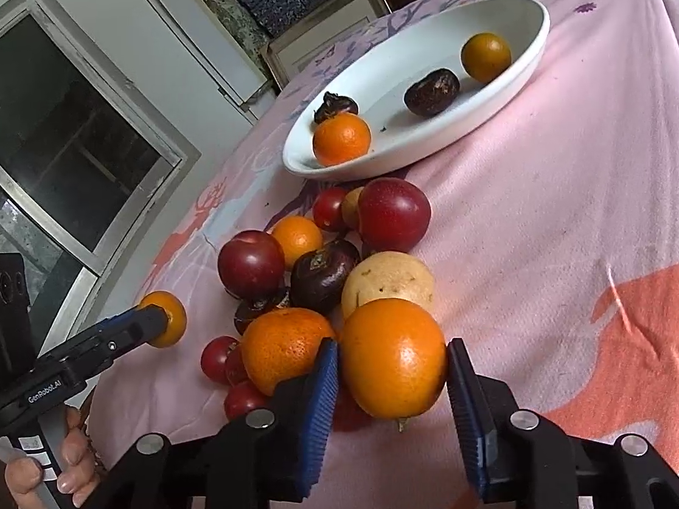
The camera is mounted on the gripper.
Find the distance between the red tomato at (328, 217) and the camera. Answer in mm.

I'd say 235 mm.

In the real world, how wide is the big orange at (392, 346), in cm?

About 3.2 cm, judging by the image.

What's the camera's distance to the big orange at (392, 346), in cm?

10.7 cm from the camera.

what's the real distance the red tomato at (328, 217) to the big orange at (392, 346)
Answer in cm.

Estimated: 14.4 cm.

